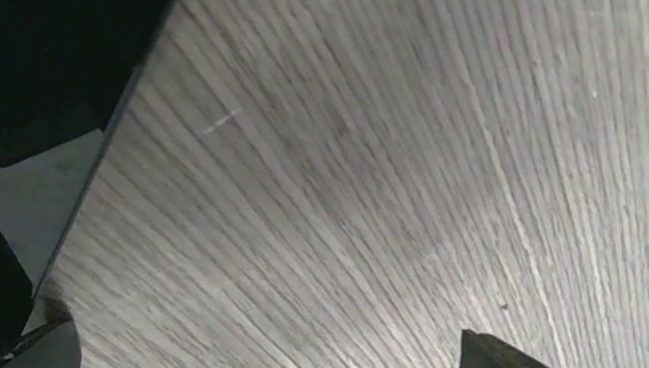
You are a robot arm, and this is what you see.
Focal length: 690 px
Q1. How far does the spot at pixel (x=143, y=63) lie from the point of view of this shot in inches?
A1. 4.4 in

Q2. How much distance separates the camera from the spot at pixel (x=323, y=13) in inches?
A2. 4.7 in

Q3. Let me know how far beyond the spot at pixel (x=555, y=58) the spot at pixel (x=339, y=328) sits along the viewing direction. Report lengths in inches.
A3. 1.3 in

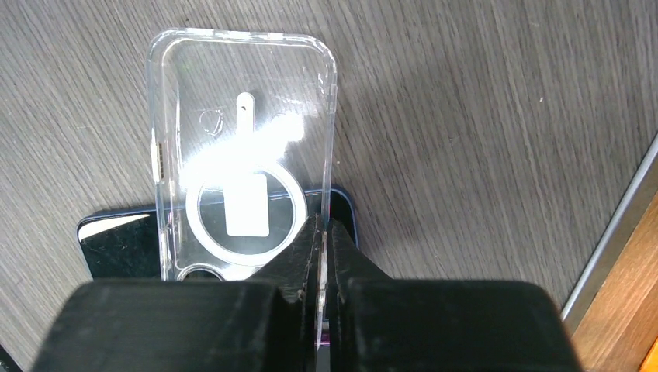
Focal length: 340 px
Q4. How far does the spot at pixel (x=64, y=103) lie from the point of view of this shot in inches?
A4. 6.2 in

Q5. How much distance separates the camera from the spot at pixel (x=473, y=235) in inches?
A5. 6.3 in

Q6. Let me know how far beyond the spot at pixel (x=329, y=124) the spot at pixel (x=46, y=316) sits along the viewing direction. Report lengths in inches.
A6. 2.2 in

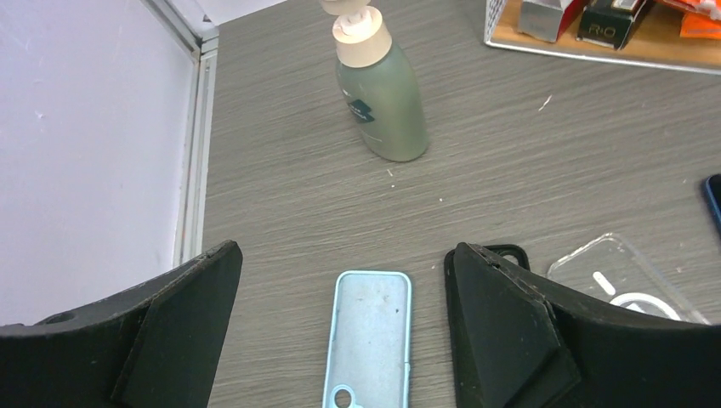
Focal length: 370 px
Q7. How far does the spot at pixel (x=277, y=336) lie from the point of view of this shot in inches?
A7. 14.9 in

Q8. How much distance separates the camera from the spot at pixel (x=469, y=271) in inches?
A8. 5.2 in

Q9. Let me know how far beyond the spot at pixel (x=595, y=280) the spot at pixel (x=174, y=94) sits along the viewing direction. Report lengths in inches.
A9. 10.1 in

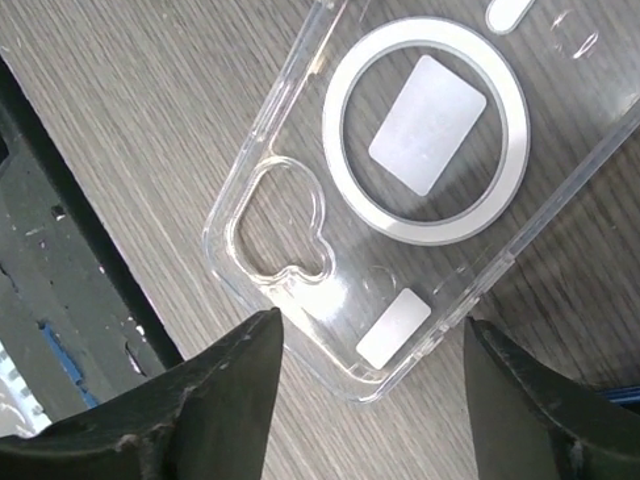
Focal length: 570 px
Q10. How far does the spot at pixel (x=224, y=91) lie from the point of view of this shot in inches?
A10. 6.9 in

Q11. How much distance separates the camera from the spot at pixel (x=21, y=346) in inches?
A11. 11.3 in

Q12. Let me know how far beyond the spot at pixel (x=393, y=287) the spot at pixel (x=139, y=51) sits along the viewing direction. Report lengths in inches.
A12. 1.2 in

